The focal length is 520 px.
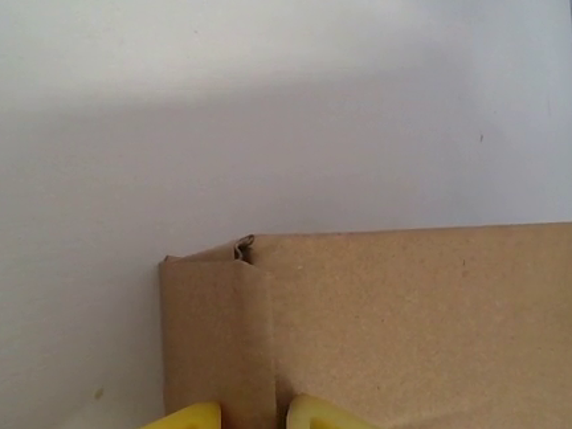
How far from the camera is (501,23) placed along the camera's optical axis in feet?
1.174

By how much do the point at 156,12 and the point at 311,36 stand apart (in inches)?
2.58

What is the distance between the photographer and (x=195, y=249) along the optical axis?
0.407 feet

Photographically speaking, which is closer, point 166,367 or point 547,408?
point 166,367

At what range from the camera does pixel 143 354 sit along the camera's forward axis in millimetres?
109

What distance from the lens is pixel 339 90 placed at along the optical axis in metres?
0.184

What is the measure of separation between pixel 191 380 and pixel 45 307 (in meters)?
0.031

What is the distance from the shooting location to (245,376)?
0.080m

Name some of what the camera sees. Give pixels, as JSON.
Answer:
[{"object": "box", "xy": [423, 333]}]

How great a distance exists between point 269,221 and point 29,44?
0.077 metres

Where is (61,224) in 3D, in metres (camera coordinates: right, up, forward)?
(-0.043, -0.002, 0.097)

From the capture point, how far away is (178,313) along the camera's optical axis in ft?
0.341

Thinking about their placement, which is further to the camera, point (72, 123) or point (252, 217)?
point (252, 217)

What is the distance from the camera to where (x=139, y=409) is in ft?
0.353

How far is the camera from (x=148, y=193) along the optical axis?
0.114 m

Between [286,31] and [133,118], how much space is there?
6.9cm

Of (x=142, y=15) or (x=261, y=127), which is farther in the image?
(x=261, y=127)

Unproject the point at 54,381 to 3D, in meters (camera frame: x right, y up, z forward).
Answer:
(-0.043, -0.031, 0.093)
